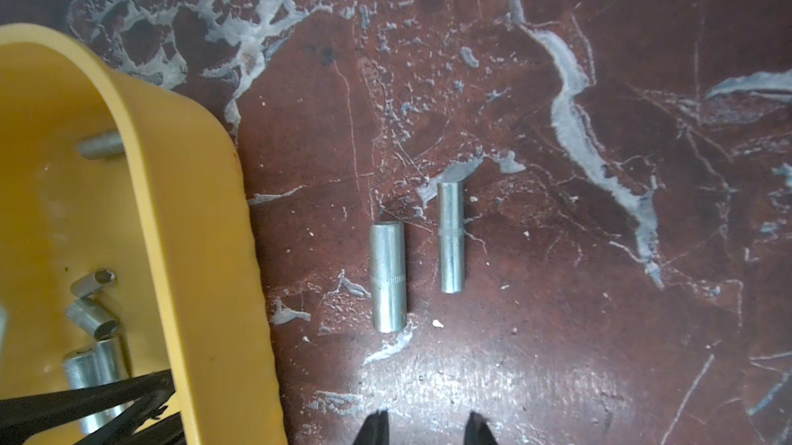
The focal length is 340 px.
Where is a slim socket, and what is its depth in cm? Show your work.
Position in the image: (388, 265)
Edge pixels: (386, 221), (390, 332)
Size in the image = sqrt((390 - 386)**2 + (332 - 221)**2) = 111 px
Physical size ~ 4.9 cm
Depth = focal length * physical size / size in the image = 340 * 4.9 / 111 = 15.0 cm
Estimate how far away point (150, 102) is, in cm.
12.8
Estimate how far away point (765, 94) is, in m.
0.13
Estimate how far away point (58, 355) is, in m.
0.21
